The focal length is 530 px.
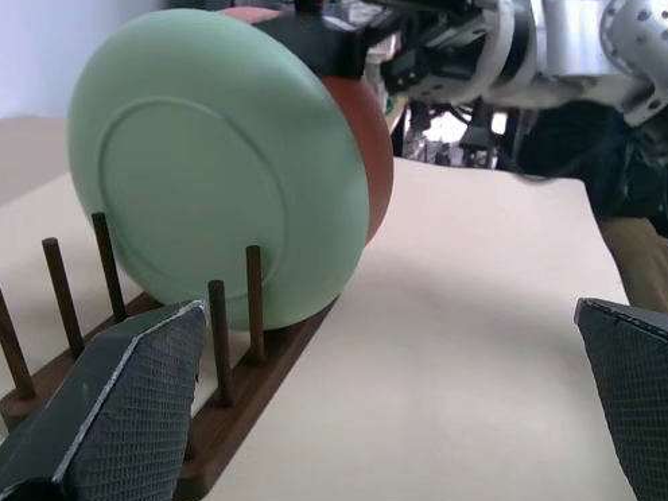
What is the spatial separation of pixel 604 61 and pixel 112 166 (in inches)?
11.23

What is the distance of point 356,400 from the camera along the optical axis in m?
0.320

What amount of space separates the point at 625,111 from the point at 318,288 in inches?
8.61

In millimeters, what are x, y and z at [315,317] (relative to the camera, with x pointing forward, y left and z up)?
(378, 12, -48)

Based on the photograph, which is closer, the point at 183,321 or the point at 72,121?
the point at 183,321

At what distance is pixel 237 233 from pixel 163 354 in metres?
0.219

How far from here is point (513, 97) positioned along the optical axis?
0.314 meters

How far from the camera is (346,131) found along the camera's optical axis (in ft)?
0.920

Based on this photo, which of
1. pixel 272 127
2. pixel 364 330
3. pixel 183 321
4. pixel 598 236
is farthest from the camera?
pixel 598 236

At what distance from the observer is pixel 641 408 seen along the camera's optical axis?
3.09 inches

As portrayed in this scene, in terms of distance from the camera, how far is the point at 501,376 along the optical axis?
34.4 centimetres

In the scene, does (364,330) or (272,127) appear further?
(364,330)

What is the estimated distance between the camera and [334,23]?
29.7cm

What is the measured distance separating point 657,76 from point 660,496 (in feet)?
0.976

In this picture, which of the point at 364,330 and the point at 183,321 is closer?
the point at 183,321

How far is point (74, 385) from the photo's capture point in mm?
68

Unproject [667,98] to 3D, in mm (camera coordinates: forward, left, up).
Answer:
(303, -192, 88)

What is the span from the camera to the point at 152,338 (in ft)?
0.260

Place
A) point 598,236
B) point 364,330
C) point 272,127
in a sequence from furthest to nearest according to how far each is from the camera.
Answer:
1. point 598,236
2. point 364,330
3. point 272,127

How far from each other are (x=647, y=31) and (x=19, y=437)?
345 millimetres

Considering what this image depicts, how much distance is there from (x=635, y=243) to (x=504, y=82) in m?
0.695

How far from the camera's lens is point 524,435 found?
29.9 cm

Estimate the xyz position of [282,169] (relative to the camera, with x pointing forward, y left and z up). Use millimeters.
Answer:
(270, 25, 41)
